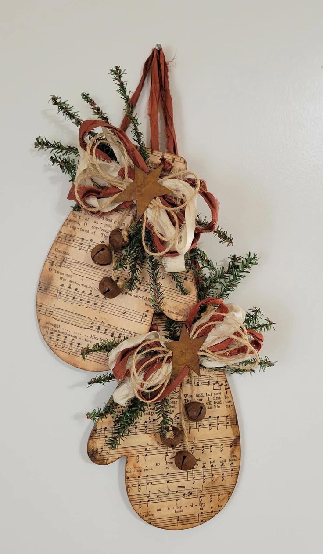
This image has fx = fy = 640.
Operator: For the wooden mitten ornament seen at 151,311, is its width over 0.33 metres?
Robot: nope
Operator: Based on this photo, what's the distance between the wooden mitten ornament seen at 151,311 and the twine bow seen at 156,357, in m?
Robot: Just about 0.045 metres.
Operator: How far does the rust-colored fabric ribbon seen at 204,332 lie from the point of view of this shot, in m?
Robot: I'd estimate 0.579 metres.
Operator: how far is the cream fabric ribbon seen at 166,369 from the rust-colored fabric ribbon seen at 204,332 in real life
[m]
Robot: The distance is about 0.047 metres.
Operator: The evergreen sprig seen at 129,110 vs the twine bow seen at 156,357: which is larger in real life?
Robot: the twine bow
